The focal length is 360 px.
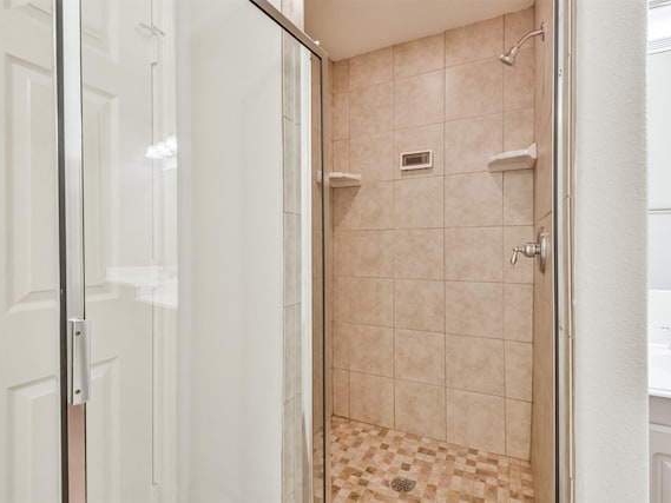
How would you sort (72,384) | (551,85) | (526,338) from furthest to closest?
1. (526,338)
2. (551,85)
3. (72,384)

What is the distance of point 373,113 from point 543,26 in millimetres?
1030

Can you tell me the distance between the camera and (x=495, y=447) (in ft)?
5.97

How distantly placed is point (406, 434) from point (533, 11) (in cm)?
230

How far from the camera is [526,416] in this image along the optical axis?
1.75 meters

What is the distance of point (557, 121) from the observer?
0.74m

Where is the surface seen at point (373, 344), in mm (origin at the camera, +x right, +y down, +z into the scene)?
(231, 562, 2179)

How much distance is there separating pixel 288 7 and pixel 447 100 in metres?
1.08

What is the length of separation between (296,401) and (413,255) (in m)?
1.19

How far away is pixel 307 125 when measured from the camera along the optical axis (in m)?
1.12

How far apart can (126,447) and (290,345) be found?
0.45m

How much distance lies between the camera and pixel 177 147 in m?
0.93

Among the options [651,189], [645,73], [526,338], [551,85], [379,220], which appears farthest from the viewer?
[379,220]

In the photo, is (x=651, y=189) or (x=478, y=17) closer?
(x=651, y=189)

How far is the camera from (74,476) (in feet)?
2.08

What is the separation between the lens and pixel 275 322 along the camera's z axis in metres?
1.07

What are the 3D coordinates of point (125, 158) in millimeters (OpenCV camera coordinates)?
(-461, -205, 823)

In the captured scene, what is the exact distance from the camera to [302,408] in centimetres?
111

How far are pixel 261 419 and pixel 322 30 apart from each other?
6.30 ft

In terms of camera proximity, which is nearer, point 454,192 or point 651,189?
point 651,189

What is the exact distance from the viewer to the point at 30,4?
746mm

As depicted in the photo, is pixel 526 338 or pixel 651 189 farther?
pixel 526 338

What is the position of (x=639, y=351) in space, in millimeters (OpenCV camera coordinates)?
(420, 138, 482)
